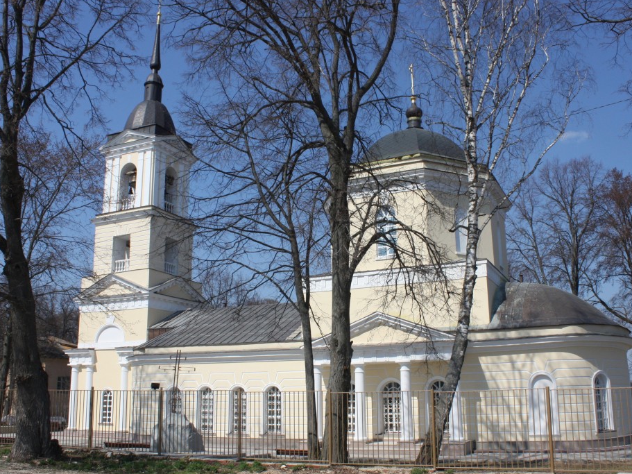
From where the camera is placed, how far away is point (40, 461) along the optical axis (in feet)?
41.6

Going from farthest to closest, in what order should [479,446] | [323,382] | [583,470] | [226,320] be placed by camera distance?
[226,320], [323,382], [479,446], [583,470]

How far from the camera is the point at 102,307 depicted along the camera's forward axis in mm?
28914

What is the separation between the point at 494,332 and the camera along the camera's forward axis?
19.1 meters

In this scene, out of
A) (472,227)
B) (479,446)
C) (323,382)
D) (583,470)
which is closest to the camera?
(583,470)

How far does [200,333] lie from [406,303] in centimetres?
966

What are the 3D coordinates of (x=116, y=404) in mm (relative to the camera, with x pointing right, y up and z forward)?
(-8107, -6820, 25461)

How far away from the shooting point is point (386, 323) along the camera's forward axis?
2047 cm

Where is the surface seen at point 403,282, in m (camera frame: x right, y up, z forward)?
(3.03, -1.56, 21.42)

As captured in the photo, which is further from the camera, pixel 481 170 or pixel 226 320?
pixel 226 320

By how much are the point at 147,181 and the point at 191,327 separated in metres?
7.51

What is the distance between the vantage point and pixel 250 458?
1336 centimetres

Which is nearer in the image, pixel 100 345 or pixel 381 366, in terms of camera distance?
pixel 381 366

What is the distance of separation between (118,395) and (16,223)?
15.3 metres

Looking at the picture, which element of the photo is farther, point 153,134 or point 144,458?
point 153,134

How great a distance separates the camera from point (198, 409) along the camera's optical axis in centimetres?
2243

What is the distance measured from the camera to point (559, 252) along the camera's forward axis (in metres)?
32.7

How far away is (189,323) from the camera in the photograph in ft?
91.9

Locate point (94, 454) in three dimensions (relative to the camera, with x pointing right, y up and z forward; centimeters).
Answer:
(-496, -488, 1404)

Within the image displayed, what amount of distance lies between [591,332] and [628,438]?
134 inches

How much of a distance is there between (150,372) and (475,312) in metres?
13.8

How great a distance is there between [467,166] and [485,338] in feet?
22.4

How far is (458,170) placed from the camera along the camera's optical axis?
20.0 metres
